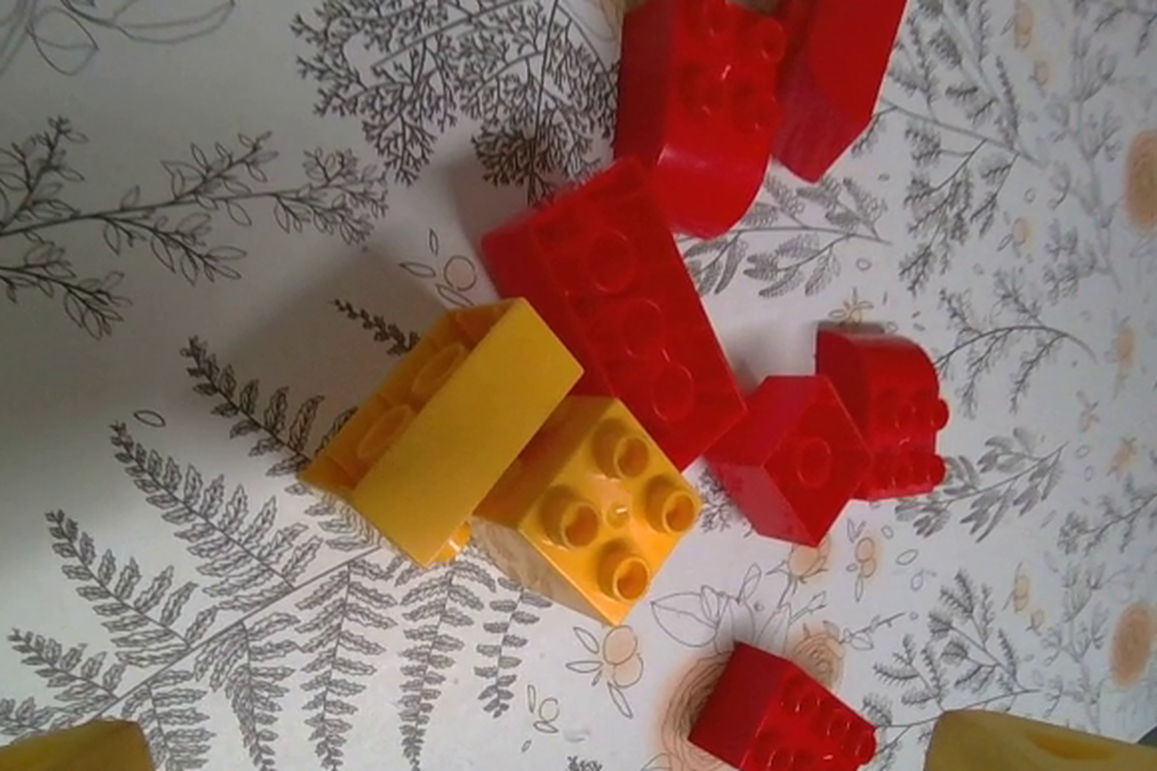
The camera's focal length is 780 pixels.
Operator: Going by the photo, to move the four-stud yellow brick @ (422, 454) to where the red neighbour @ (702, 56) is, would you go right or left?
Robot: right
Operator: Moving the red lego @ (772, 724) so it sits at the four-stud yellow brick @ (422, 454): farther from the camera, or closer to the camera?
Robot: closer
Operator: Looking at the picture, would you say the red lego @ (772, 724) is left or right of the four-stud yellow brick @ (422, 454)?
Robot: right
